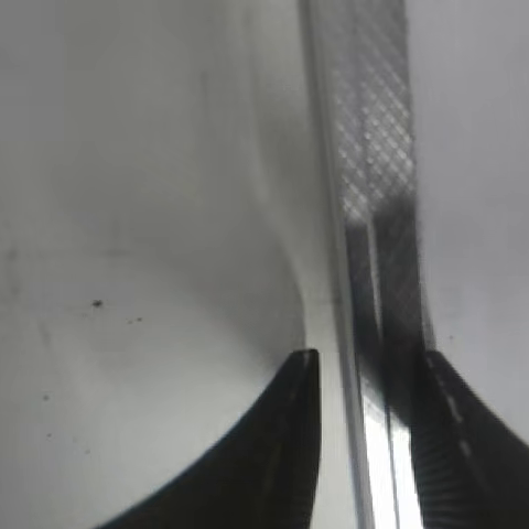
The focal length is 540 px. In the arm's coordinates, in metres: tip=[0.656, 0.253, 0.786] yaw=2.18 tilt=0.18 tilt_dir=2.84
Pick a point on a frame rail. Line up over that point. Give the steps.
Frame rail: at (374, 165)
Going straight down, the gripper lands at: (358, 404)
Offset right in the picture ≈ 0.003 m
Offset up in the picture ≈ 0.053 m
Picture right, in the arm's axes = (cos(yaw), sin(yaw)) = (cos(2.18), sin(2.18)) = (-0.572, 0.820)
Picture up, in the arm's axes = (-sin(yaw), cos(yaw)) = (-0.820, -0.572)
Move = offset right * picture right + offset up * picture up = 0.003 * (-0.572, 0.820) + 0.053 * (-0.820, -0.572) = (-0.045, -0.028) m
New position = tip + move = (0.656, 0.253) + (-0.045, -0.028) = (0.611, 0.225) m
Length of the move = sqrt((-0.045)^2 + (-0.028)^2) = 0.053 m
Lined up already (within 0.02 m)? 0.053 >= 0.02, so no
